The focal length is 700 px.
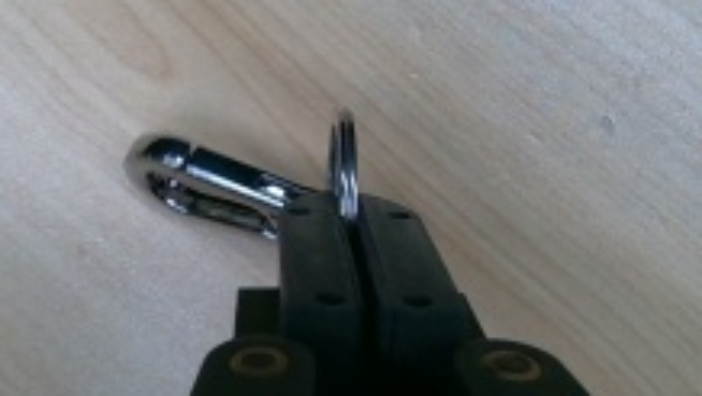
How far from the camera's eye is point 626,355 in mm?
144

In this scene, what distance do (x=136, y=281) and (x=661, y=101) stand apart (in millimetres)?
110

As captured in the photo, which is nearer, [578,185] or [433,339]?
[433,339]

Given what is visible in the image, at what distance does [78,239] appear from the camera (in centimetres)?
14.0

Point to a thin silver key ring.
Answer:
[346, 156]

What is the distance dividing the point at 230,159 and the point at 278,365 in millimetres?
73

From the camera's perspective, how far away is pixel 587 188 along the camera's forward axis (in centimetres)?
14.2

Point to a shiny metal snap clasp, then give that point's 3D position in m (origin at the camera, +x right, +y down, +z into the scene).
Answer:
(207, 185), at (-0.029, -0.003, 0.137)

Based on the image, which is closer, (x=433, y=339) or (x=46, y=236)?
(x=433, y=339)

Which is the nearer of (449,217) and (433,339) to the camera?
(433,339)

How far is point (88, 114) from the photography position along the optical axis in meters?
0.139

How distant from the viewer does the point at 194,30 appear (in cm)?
13.9

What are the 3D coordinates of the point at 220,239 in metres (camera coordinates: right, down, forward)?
(-0.027, 0.009, 0.141)

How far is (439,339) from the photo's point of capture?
79 mm

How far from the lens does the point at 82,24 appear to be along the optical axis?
139 millimetres

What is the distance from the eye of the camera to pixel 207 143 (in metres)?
0.140

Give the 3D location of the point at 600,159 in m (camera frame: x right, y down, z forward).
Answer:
(0.048, -0.007, 0.142)

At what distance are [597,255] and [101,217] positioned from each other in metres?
0.100

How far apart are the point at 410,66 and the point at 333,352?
0.077 metres
